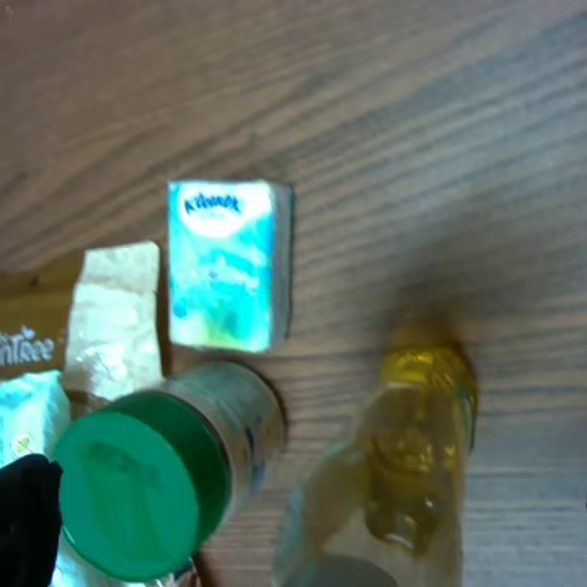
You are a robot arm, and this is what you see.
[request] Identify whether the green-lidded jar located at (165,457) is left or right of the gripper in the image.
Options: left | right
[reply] left
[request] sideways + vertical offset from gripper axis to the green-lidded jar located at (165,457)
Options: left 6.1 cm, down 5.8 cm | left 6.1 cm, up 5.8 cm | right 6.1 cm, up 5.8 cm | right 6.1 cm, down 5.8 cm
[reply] left 6.1 cm, down 5.8 cm
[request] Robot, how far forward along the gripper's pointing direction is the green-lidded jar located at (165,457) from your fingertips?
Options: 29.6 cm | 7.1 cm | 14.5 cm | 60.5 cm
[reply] 7.1 cm
